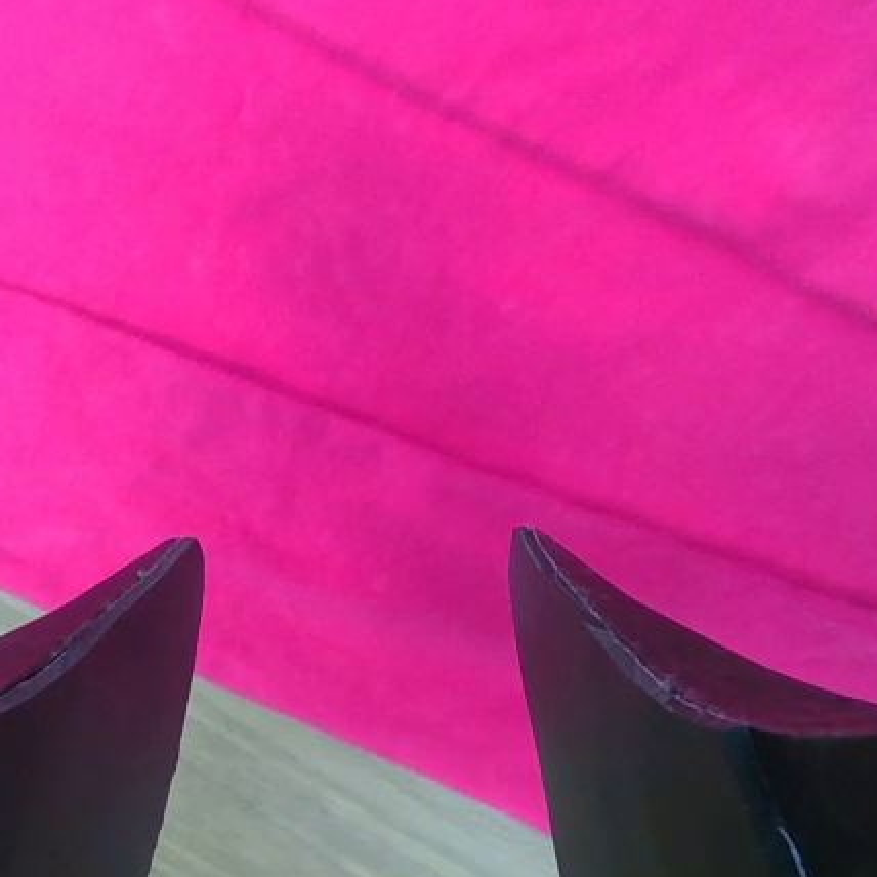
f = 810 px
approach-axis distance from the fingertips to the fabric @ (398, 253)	9.3 cm
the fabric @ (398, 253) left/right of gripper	Right
